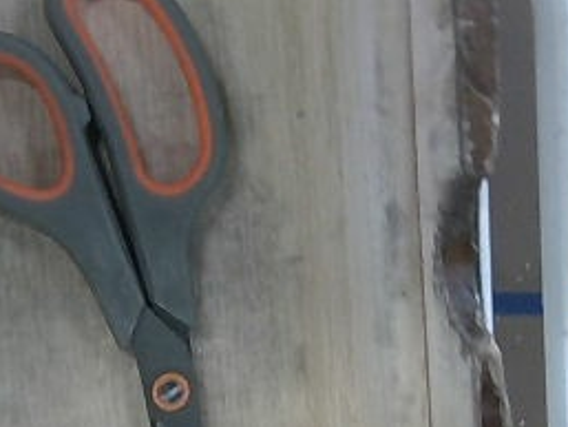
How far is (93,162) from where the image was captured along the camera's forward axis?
27.4cm

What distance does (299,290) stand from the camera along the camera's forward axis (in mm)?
297

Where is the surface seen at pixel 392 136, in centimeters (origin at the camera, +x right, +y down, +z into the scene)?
(2.7, -1.9, 26.2)

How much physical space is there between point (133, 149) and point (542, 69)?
0.363ft

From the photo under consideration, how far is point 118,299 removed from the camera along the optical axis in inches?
10.91

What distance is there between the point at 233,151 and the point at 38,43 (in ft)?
0.20

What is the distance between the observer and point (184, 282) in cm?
28.0

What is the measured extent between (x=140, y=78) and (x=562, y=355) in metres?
0.14

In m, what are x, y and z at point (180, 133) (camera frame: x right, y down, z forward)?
(-0.029, -0.022, 0.289)

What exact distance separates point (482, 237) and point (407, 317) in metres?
0.03

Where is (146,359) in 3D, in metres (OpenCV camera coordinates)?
(-0.038, 0.040, 0.281)

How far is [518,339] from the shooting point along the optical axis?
1.395 feet

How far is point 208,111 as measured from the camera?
0.28m

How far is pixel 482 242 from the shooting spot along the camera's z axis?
257 millimetres

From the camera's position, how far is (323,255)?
299 millimetres

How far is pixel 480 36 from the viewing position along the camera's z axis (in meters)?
0.23
